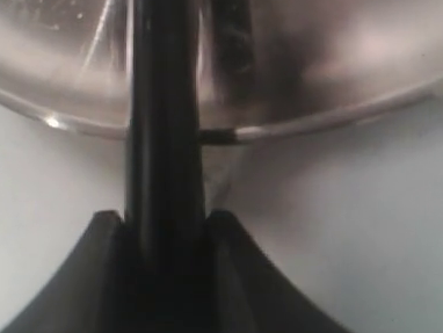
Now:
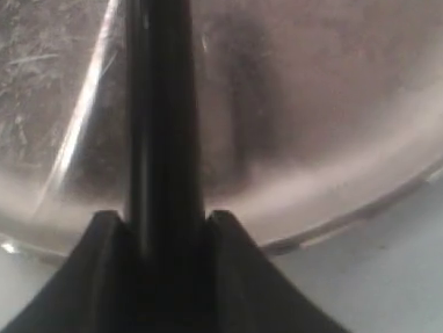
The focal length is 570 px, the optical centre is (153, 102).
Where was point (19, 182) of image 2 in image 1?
[34, 44]
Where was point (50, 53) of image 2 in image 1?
out of view
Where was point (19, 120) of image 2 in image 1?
out of view
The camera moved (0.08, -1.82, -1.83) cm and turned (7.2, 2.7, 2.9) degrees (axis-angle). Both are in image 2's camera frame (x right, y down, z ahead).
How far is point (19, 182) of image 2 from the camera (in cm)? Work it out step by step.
Match in image 1: (34, 44)
Lens distortion: small
Corrected for the turn = (34, 44) rotated by (-7.2, -2.7, -2.9) degrees = (5, 122)
Disparity in y = 122 − 182 = -60 px
Pixels from centre = 122 − 102 = 20 px
Depth = (focal length × move down − pixels from centre × move ahead) ÷ disparity = (570 × (-1.82) − 20 × (-1.83)) ÷ (-60) = (-1037.4 − (-36.6)) ÷ (-60) = -1000.8 ÷ (-60) = 16.7 cm
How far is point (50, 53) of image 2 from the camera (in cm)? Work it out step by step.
Match in image 1: out of view, so can't triangulate
Depth ≈ 17.9 cm
